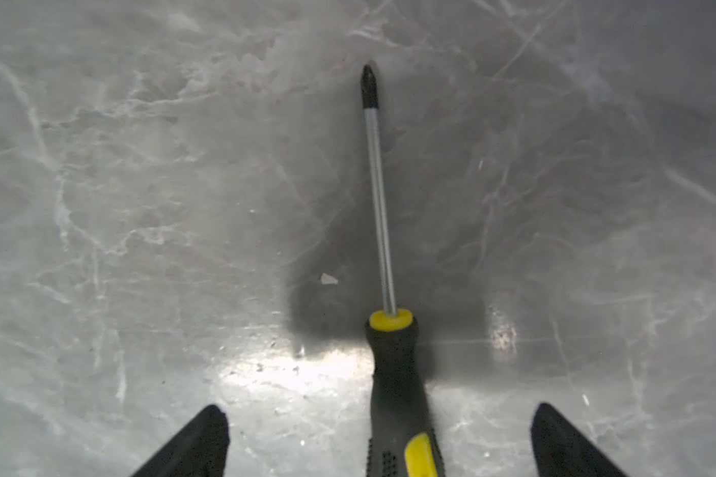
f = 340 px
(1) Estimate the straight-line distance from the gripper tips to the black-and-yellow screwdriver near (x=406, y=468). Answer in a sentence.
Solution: From the fingertips, the distance to the black-and-yellow screwdriver near (x=406, y=468) comes to 2.3 cm.
